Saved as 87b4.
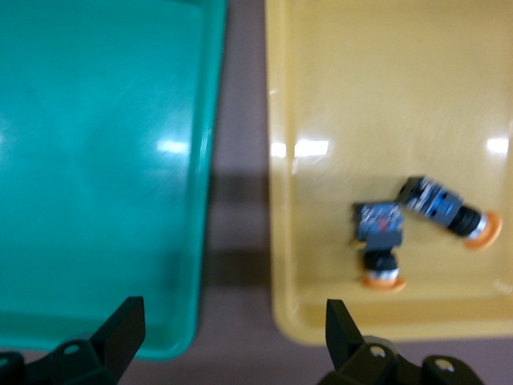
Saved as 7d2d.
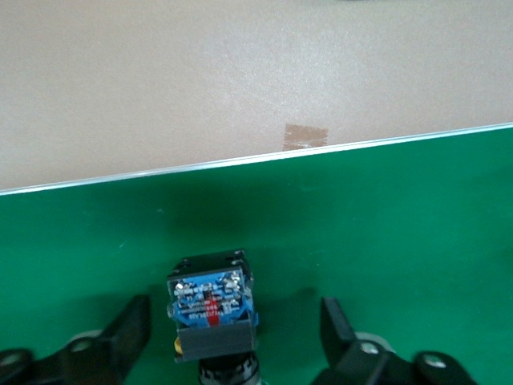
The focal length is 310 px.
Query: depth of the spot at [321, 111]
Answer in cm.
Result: 21.0 cm or so.
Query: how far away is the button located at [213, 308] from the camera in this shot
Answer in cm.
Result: Around 12.4 cm.
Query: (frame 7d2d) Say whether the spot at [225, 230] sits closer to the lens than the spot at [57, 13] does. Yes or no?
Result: Yes
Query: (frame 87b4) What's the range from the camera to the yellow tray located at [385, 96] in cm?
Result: 28.0 cm or so.
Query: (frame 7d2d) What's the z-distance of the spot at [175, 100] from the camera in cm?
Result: The depth is 20.7 cm.
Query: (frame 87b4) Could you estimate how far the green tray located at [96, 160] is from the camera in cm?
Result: I'd say 27.7 cm.
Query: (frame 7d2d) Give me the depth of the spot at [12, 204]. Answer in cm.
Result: 14.7 cm from the camera.
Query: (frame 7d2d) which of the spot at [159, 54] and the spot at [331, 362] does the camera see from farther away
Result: I'd go with the spot at [159, 54].
